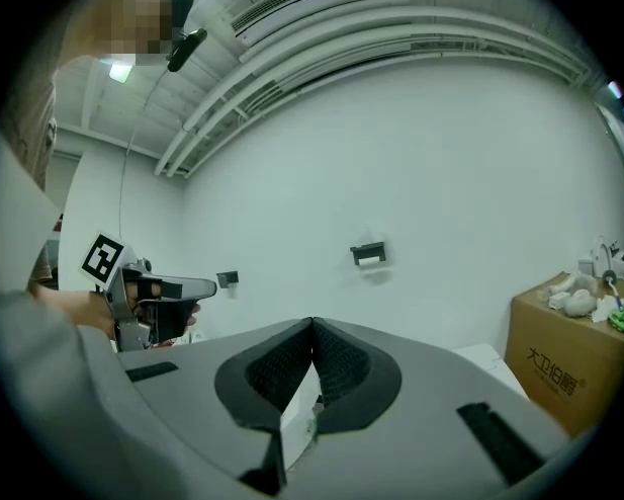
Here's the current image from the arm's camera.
Prompt: Looking at this photo, what's the depth of pixel 425,300?
Response: Pixel 425,300 is at a depth of 68.9 centimeters.

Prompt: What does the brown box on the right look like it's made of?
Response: It looks like it's made of cardboard.

Prompt: What depth would a depth sensor at the camera report for pixel 356,167?
Response: Pixel 356,167 has a depth from the camera of 85.7 centimeters.

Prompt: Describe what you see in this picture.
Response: A wide fisheye view over a gray gripper shows a pale wall with two small dark fixtures, pipes along the ceiling, a person on the left holding a similar device with a black-and-white square marker, and a brown box with items on top at the right.

Prompt: Tell me how far it is between the toilet paper holder at 367,253 and pixel 356,167.
Response: The vector from the toilet paper holder at 367,253 to pixel 356,167 has a length of 53.5 centimeters.

Prompt: Report the depth value at pixel 179,212.
Response: The image puts pixel 179,212 at a depth of 167.8 centimeters.

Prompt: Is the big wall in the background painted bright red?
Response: No, the wall is a pale, whitish color.

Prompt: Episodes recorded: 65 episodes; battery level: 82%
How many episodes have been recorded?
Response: 65 episodes

